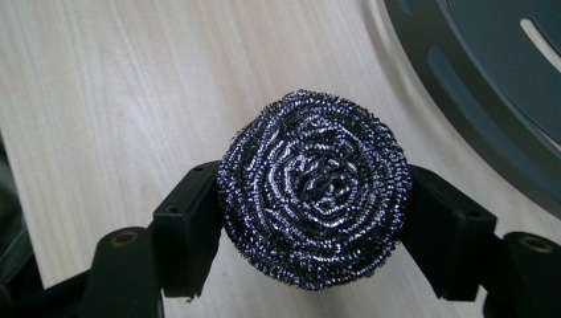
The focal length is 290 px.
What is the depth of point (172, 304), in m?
0.155
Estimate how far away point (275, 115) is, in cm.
8.0
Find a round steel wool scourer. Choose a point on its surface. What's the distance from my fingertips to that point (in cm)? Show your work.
Where the fingertips would meet: pixel (302, 175), depth: about 11.2 cm
Round steel wool scourer: pixel (314, 178), depth: about 7.8 cm
Forward = object depth - fingertip depth = 7.8 - 11.2 = -3.4 cm
Right of the fingertips: about 0.0 cm
Down from the fingertips: about -0.1 cm
Total distance = sqrt(forward^2 + right^2 + down^2) = sqrt((-3.4)^2 + 0.0^2 + (-0.1)^2) = 3.4 cm
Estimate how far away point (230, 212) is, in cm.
8.1
